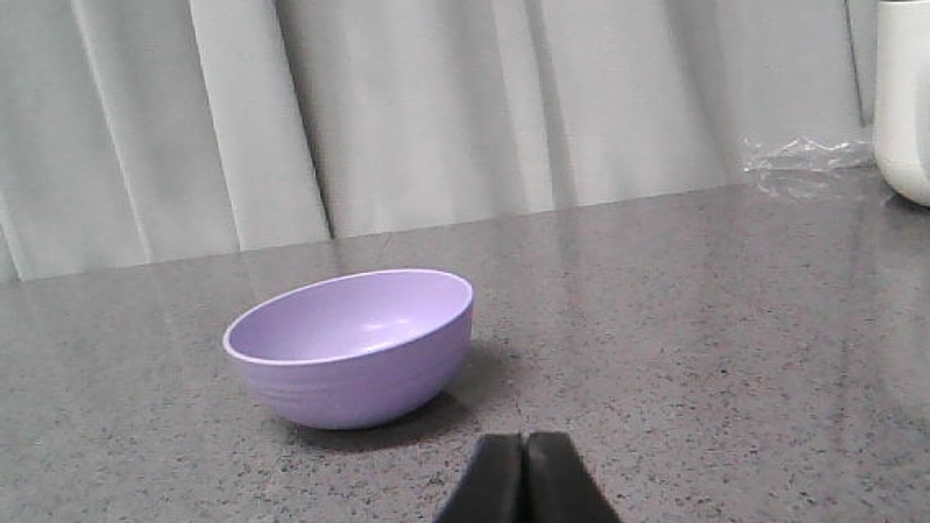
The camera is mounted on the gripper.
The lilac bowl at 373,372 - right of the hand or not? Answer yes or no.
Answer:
No
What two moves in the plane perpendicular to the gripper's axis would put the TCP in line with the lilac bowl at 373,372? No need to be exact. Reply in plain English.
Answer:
The sideways and vertical offset from the gripper's axis to the lilac bowl at 373,372 is 7 centimetres to the left and 10 centimetres down.
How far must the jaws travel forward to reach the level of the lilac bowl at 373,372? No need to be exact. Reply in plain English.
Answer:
Depth-wise, along the approach, the lilac bowl at 373,372 lies in front of the fingers by 25 centimetres.
